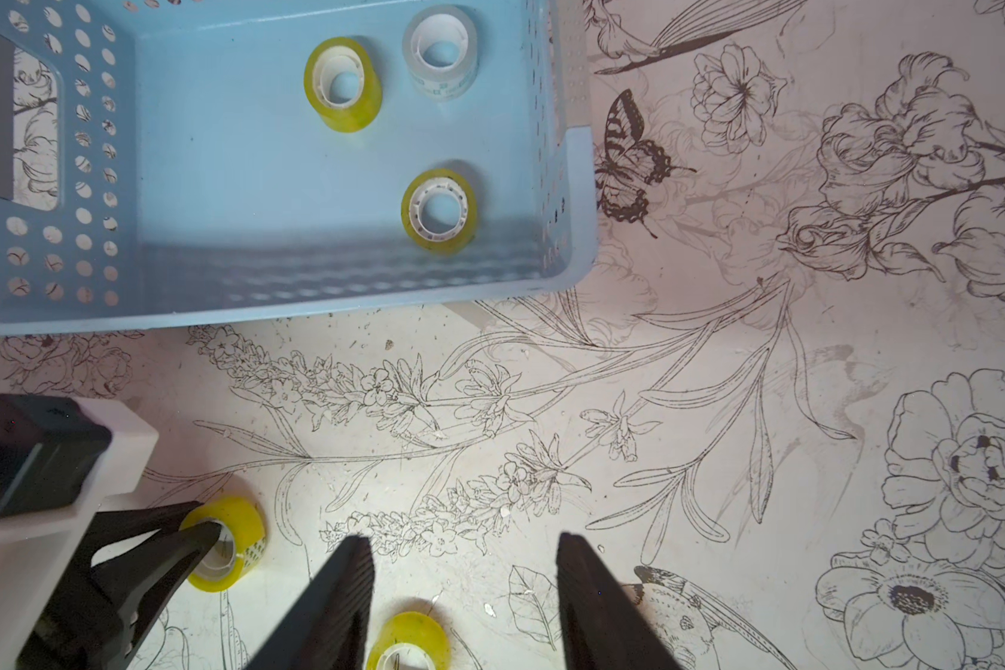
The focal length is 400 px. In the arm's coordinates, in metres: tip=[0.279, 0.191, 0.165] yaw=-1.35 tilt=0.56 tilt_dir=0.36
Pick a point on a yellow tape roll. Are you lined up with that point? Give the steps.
Yellow tape roll: at (339, 55)
Where the gripper would land: (488, 444)
Offset right in the picture ≈ -0.093 m
Offset up in the picture ≈ 0.227 m
Picture right, in the arm's axes = (cos(yaw), sin(yaw)) = (cos(-1.35), sin(-1.35)) = (0.219, -0.976)
Picture up, in the arm's axes = (-sin(yaw), cos(yaw)) = (0.976, 0.219)
Move = offset right * picture right + offset up * picture up = -0.093 * (0.219, -0.976) + 0.227 * (0.976, 0.219) = (0.201, 0.140) m
New position = tip + move = (0.279, 0.191) + (0.201, 0.140) = (0.480, 0.331) m
Distance to move = sqrt(0.201^2 + 0.140^2) = 0.245 m
Lined up (within 0.02 m)? 0.245 >= 0.02, so no
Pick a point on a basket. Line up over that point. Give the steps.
Basket: at (228, 212)
Where the gripper would land: (488, 444)
Offset right in the picture ≈ -0.174 m
Offset up in the picture ≈ 0.142 m
Picture right, in the arm's axes = (cos(yaw), sin(yaw)) = (cos(-1.35), sin(-1.35)) = (0.219, -0.976)
Picture up, in the arm's axes = (-sin(yaw), cos(yaw)) = (0.976, 0.219)
Move = offset right * picture right + offset up * picture up = -0.174 * (0.219, -0.976) + 0.142 * (0.976, 0.219) = (0.100, 0.201) m
New position = tip + move = (0.279, 0.191) + (0.100, 0.201) = (0.379, 0.392) m
Distance to move = sqrt(0.100^2 + 0.201^2) = 0.225 m
Lined up already (within 0.02 m)? 0.225 >= 0.02, so no
